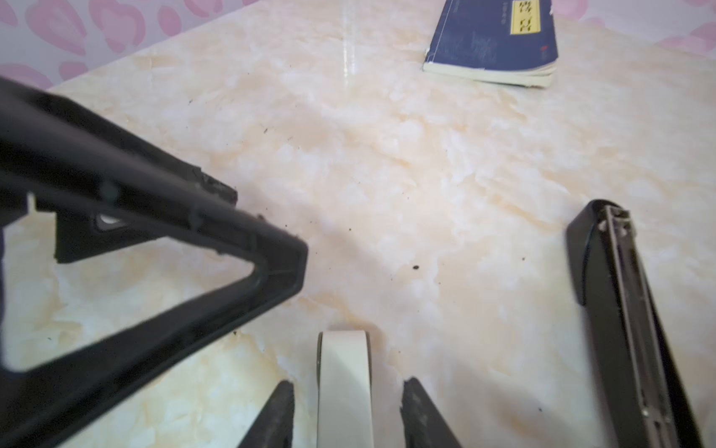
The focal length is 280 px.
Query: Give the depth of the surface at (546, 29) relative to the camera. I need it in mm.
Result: Around 331 millimeters.
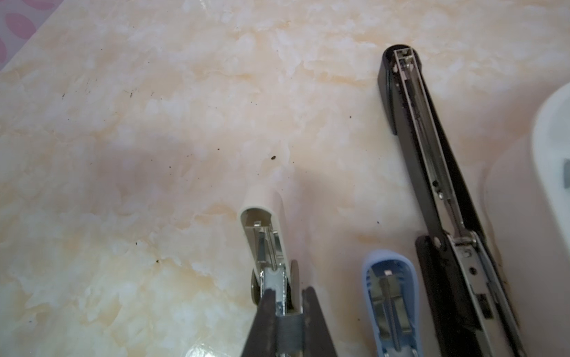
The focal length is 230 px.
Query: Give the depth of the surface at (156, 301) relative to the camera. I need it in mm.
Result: Around 176 millimeters.
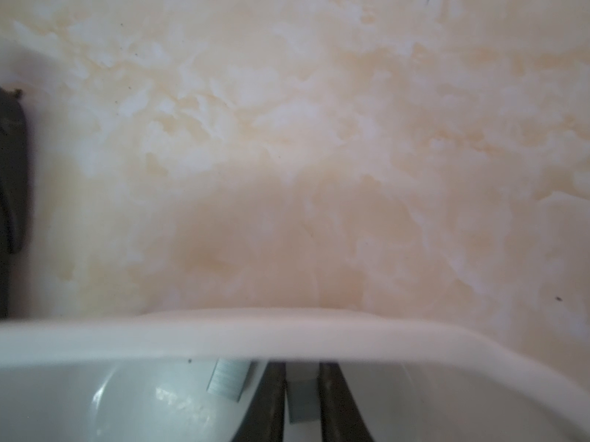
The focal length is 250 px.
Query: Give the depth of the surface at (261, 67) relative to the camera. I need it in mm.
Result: Around 112 millimeters.
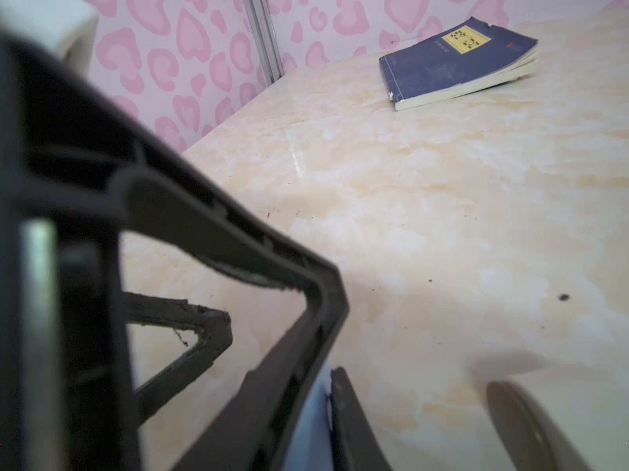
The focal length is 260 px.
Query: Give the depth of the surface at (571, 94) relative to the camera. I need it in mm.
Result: Around 240 millimeters.
